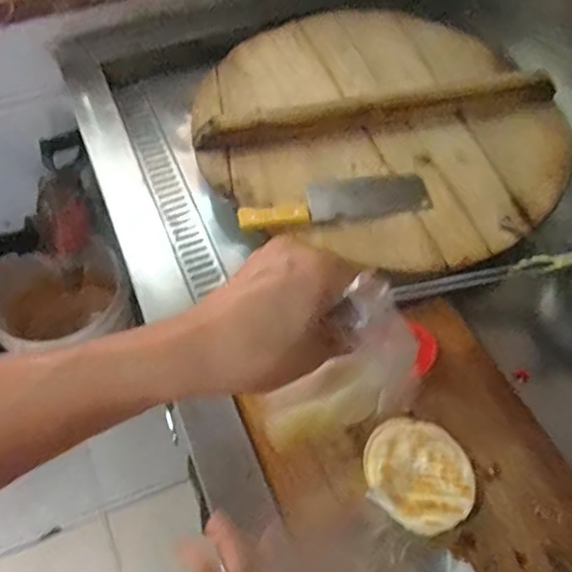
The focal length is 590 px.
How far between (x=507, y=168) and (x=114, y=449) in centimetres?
108.8

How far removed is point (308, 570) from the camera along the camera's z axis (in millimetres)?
594

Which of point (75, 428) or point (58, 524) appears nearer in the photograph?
point (75, 428)

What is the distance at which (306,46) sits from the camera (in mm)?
999

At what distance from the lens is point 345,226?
81.7 centimetres

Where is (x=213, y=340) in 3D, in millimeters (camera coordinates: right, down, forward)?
(-36, 27, 287)

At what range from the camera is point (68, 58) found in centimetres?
107.9

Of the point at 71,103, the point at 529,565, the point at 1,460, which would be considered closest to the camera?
the point at 1,460

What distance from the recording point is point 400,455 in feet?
2.09

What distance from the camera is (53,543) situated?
1.34 metres

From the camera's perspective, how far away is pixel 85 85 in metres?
1.10

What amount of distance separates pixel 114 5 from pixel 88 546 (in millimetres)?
1161

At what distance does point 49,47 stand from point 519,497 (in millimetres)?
1034

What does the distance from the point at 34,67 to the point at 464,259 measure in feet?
2.73

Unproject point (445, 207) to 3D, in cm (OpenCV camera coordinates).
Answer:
(22.2, -10.8, 82.5)

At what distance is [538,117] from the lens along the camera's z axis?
0.92 metres

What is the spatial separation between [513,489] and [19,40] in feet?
3.43

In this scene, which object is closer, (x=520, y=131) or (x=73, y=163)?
(x=520, y=131)

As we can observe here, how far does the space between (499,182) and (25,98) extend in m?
0.85

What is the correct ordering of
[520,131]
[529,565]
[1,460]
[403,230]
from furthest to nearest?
1. [520,131]
2. [403,230]
3. [529,565]
4. [1,460]

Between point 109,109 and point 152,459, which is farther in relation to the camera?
point 152,459

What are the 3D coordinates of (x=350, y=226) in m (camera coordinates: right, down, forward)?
(0.088, -0.082, 0.816)

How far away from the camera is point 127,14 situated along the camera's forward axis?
1.06m
